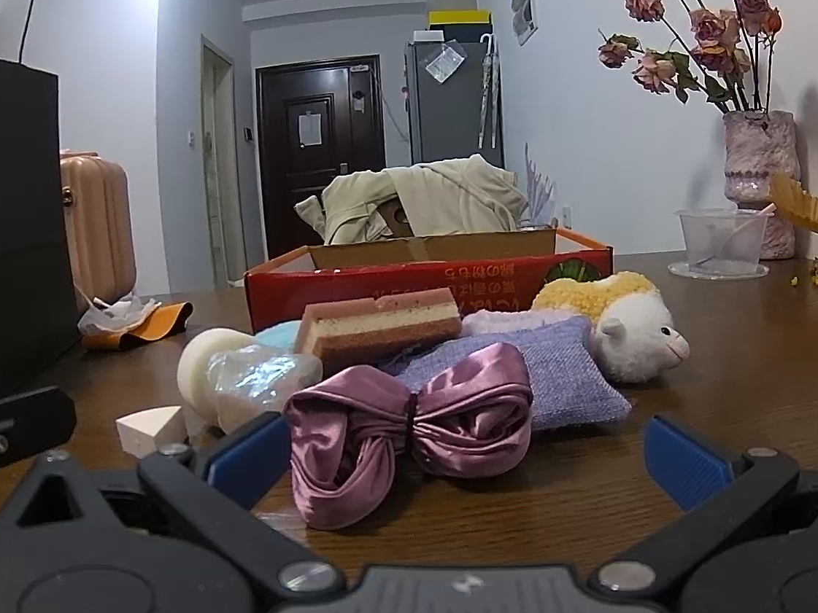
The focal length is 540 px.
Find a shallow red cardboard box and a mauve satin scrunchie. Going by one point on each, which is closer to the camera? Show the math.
Shallow red cardboard box: at (490, 272), depth ≈ 46.1 cm
Mauve satin scrunchie: at (349, 423), depth ≈ 22.1 cm
Comparison: 22.1 < 46.1
Closer: mauve satin scrunchie
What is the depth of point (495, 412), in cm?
23.2
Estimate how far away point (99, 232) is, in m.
0.64
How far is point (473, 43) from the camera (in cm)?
313.3
